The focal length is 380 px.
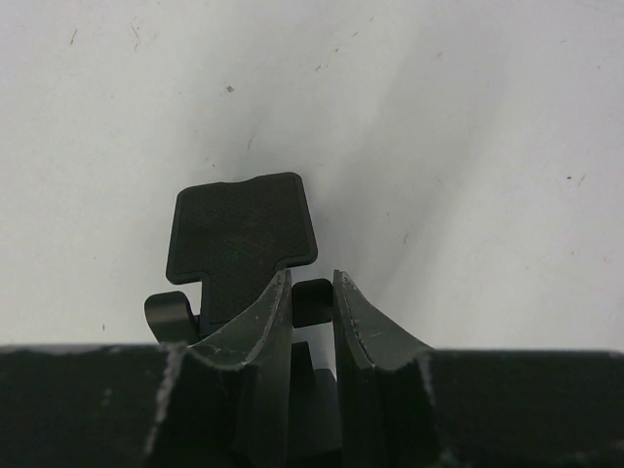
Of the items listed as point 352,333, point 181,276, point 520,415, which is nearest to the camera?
point 520,415

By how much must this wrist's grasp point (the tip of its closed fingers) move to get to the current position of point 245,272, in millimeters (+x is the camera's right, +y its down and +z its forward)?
(-30, -1, 17)

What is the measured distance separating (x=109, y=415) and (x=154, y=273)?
0.226m

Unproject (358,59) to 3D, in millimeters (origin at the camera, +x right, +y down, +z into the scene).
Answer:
(27, -114, 244)

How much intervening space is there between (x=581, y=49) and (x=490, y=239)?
5.44 inches

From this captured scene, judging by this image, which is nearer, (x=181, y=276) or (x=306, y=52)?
(x=181, y=276)

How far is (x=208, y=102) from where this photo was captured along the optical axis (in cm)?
24.3

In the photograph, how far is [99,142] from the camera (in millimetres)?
241

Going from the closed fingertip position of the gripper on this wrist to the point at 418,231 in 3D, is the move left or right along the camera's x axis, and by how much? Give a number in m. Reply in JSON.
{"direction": "right", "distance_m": 0.066}

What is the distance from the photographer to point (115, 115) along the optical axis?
0.793ft

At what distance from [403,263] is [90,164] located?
0.209 m

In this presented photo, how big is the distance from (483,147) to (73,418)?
25.8cm

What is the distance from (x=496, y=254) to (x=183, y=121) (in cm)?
21.7

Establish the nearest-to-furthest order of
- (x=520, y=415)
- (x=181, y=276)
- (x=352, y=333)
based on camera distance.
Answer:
(x=520, y=415) → (x=352, y=333) → (x=181, y=276)

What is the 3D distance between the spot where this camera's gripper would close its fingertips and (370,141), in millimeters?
126

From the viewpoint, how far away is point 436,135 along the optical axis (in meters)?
0.243

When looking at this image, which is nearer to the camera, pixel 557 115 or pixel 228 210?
pixel 228 210

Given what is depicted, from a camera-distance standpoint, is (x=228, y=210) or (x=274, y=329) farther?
(x=228, y=210)

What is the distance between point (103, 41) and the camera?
0.243 m

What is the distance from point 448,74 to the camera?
9.61 inches

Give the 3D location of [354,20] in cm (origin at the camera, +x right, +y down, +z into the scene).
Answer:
(2.5, -14.0, 24.5)

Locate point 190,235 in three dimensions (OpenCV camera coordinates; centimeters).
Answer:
(-5.8, -0.1, 17.6)

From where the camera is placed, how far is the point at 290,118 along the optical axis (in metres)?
0.243

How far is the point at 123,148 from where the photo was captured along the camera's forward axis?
24.1 cm

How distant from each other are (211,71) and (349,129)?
0.096 m

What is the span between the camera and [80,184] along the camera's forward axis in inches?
9.46

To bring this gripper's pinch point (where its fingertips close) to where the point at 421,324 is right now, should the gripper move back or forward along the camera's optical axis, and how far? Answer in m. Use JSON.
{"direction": "forward", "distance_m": 0.090}
